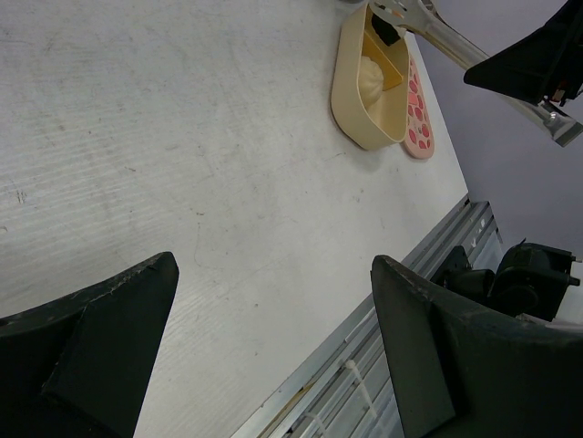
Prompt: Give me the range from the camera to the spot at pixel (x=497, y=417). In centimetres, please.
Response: 6.5 centimetres

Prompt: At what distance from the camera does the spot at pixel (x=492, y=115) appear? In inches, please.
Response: 25.1 inches

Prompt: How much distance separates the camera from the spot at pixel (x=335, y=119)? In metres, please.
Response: 0.406 metres

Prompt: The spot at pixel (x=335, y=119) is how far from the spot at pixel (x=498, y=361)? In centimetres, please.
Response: 37.4 centimetres

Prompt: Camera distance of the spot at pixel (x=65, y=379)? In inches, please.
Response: 3.0 inches

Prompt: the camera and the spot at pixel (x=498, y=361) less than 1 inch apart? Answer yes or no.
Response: no

